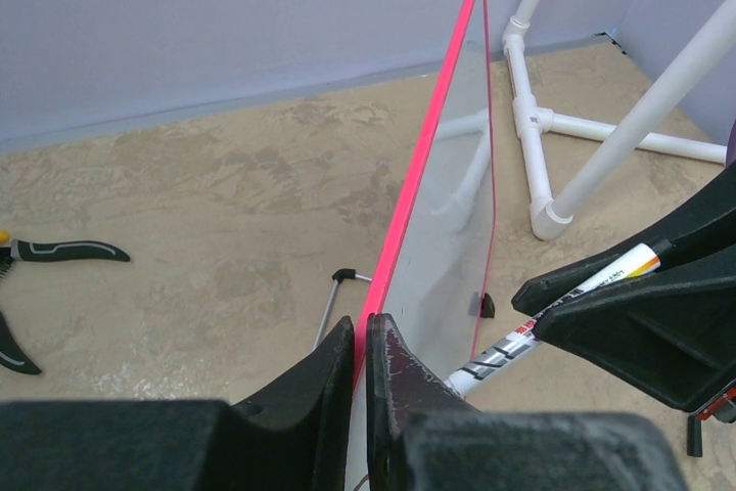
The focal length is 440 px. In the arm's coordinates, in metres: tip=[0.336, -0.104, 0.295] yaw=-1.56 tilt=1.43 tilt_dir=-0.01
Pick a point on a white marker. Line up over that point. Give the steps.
White marker: pixel (638, 261)
Going straight down, the gripper lands at: (330, 453)
Gap right in the image ~ 0.101 m
Gap up in the image ~ 0.025 m
Image right, in the arm's axes = (cos(yaw), sin(yaw)) = (cos(-1.56), sin(-1.56)) = (0.011, -1.000)
Image up, in the arm's axes = (-sin(yaw), cos(yaw)) = (1.000, 0.011)
Move = gap right * image right + gap up * image up = 0.101 * (0.011, -1.000) + 0.025 * (1.000, 0.011) = (0.026, -0.101) m
Goal = tip + move = (0.336, -0.104) + (0.026, -0.101) = (0.362, -0.205) m
Length of the move = sqrt(0.026**2 + (-0.101)**2) = 0.104 m
Lined up before the move (within 0.02 m)? 0.104 >= 0.02, so no
